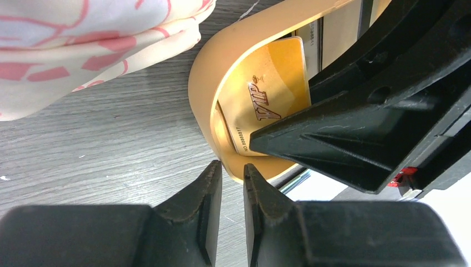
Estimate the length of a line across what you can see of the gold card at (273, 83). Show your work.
Actual span ≈ 7.2 cm
Endpoints: (229, 133), (303, 52)
Span in pixels = √((303 - 229)² + (133 - 52)²) = 110 px
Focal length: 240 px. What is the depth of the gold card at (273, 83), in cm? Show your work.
Distance from the camera = focal length × actual span / span in pixels = 240 × 7.2 / 110 = 15.7 cm
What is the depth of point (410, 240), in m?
0.031
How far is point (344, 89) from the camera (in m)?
0.134
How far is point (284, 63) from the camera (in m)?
0.136
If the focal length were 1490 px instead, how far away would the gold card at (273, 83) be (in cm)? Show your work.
Distance from the camera = focal length × actual span / span in pixels = 1490 × 7.2 / 110 = 97.5 cm
